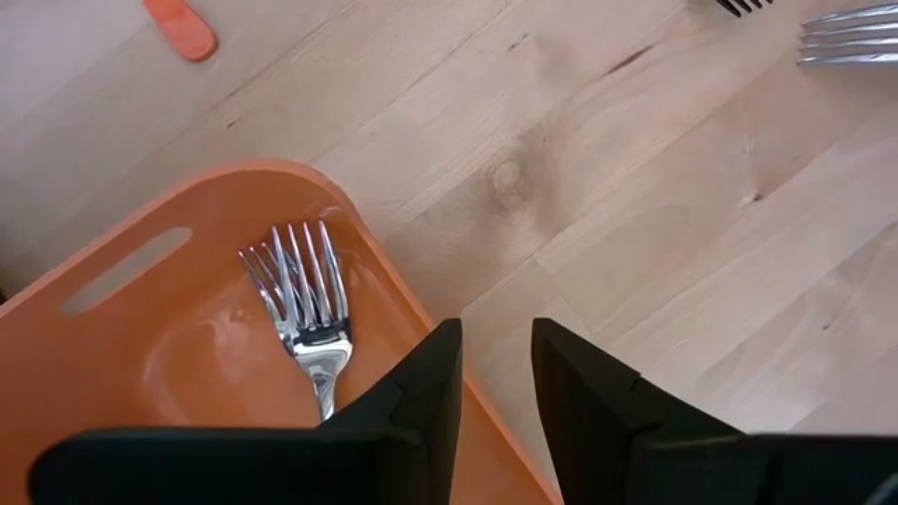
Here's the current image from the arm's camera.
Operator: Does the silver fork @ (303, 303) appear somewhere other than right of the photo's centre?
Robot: Yes
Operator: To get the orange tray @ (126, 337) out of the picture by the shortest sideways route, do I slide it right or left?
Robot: Left
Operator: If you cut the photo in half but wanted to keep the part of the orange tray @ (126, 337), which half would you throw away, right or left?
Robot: Right
